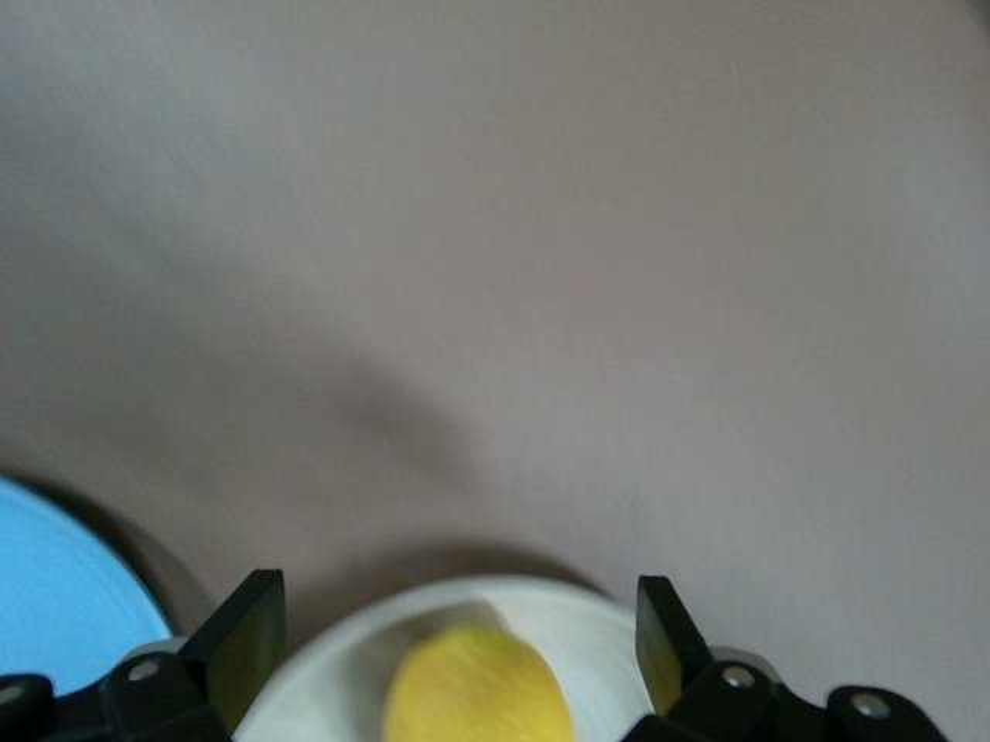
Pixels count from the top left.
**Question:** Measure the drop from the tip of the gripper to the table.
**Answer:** 6.7 centimetres

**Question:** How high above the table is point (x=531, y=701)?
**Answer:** 6.0 centimetres

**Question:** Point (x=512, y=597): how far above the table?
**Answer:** 1.8 centimetres

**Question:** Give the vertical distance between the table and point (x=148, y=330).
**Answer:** 0.0 centimetres

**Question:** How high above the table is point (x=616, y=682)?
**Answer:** 1.5 centimetres

